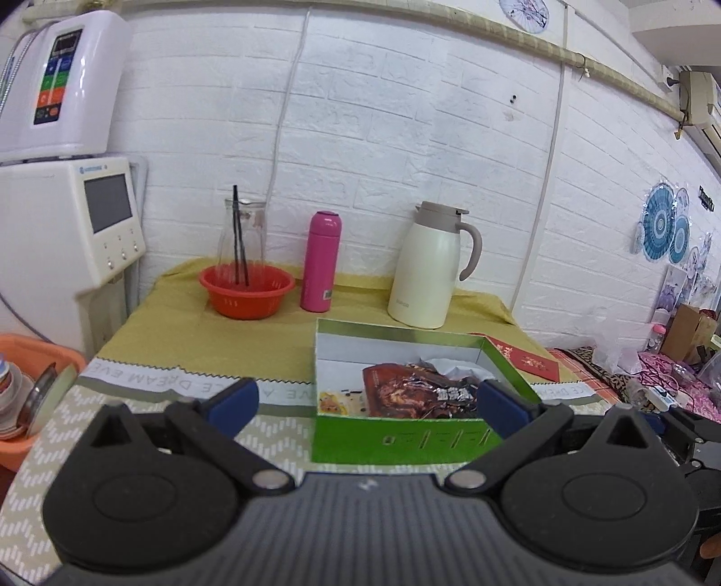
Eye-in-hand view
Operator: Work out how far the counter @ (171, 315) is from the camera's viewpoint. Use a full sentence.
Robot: From where the picture was taken, the counter @ (171, 315) is about 513mm away.
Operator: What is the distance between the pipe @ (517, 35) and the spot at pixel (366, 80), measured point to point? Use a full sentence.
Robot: The estimated distance from the spot at pixel (366, 80) to the pipe @ (517, 35) is 404mm.
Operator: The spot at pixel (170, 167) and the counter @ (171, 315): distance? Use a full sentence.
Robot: The actual distance between the spot at pixel (170, 167) and the counter @ (171, 315) is close to 320mm.
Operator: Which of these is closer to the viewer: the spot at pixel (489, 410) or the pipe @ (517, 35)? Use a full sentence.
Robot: For the spot at pixel (489, 410) versus the pipe @ (517, 35), closer to the camera is the spot at pixel (489, 410).
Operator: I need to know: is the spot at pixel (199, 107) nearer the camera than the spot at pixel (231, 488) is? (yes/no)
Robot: no
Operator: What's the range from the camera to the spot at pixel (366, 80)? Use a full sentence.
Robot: The camera is separated from the spot at pixel (366, 80) by 596mm.
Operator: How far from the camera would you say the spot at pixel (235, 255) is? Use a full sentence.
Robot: The depth of the spot at pixel (235, 255) is 553mm.
